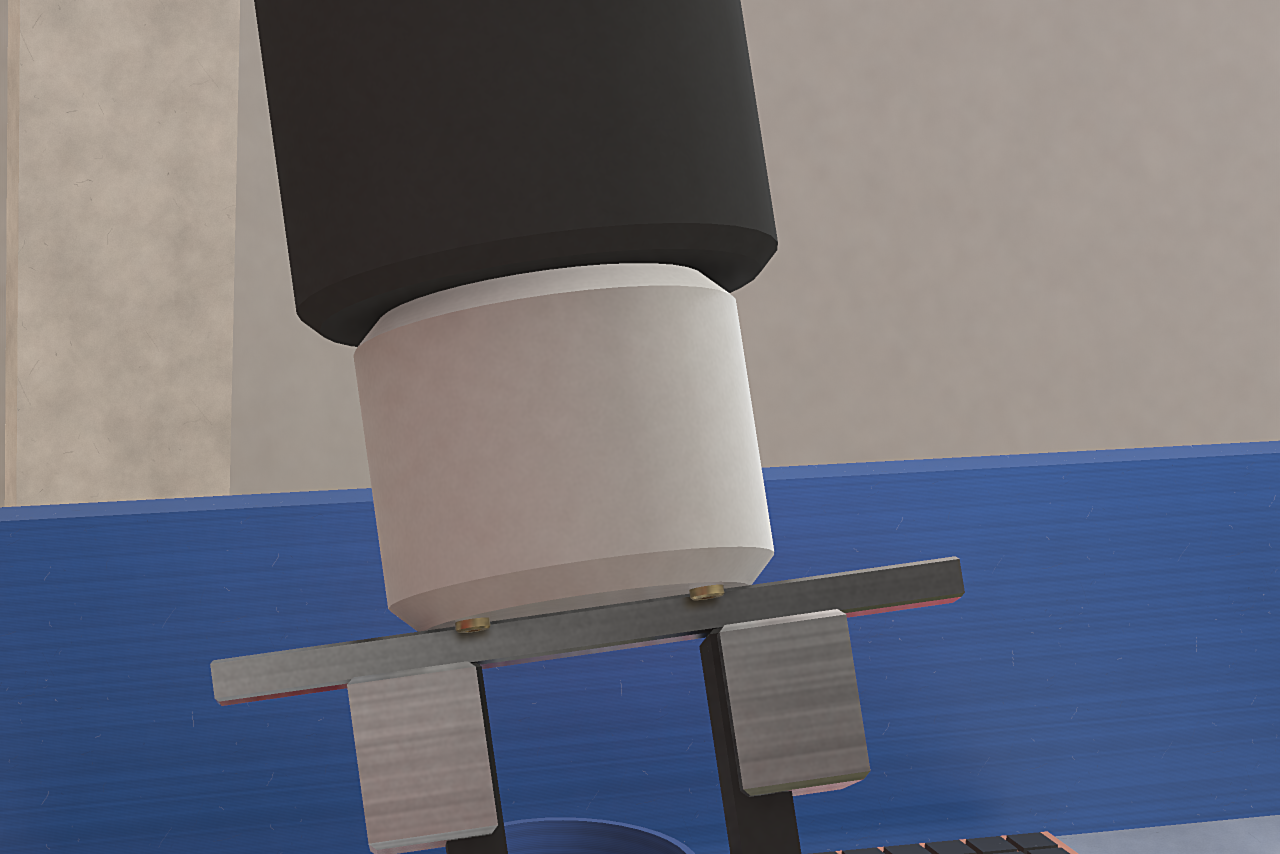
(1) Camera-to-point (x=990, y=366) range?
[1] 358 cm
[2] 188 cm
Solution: 1
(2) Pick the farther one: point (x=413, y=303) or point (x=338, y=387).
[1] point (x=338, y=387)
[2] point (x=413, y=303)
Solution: 1
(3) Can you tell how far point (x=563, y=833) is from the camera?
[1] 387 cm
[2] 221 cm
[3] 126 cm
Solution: 3
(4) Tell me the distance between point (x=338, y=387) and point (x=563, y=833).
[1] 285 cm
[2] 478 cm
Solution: 1
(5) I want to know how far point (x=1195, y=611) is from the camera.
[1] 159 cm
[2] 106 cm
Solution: 1
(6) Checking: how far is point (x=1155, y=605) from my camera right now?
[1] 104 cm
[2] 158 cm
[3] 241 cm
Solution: 2
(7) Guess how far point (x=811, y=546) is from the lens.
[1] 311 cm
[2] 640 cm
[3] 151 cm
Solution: 3
